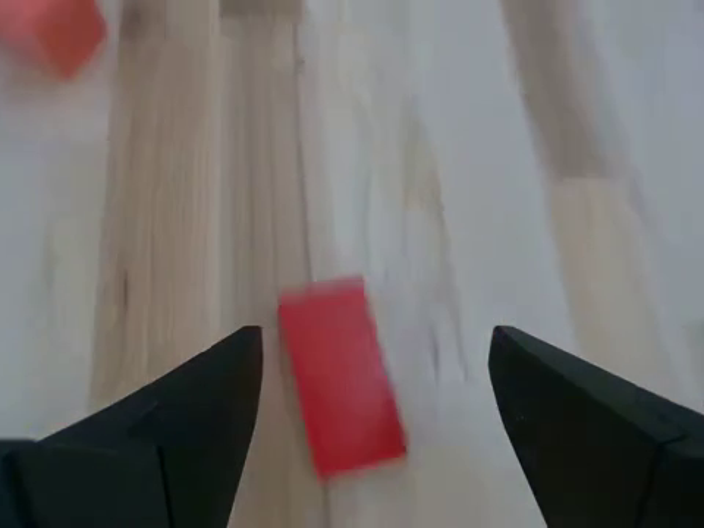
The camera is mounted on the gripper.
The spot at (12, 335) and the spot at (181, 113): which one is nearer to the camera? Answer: The spot at (12, 335)
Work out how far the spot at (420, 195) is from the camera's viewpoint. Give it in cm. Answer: ~19.3 cm
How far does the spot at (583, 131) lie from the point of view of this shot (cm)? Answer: ~21.0 cm
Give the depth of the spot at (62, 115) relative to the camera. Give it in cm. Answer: ~18.9 cm
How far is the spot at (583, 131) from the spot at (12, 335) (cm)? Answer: ~23.9 cm
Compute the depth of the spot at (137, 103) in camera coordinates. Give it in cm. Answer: ~19.4 cm
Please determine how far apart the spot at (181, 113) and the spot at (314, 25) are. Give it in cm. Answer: ~7.4 cm
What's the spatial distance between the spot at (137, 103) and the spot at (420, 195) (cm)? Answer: ~12.3 cm
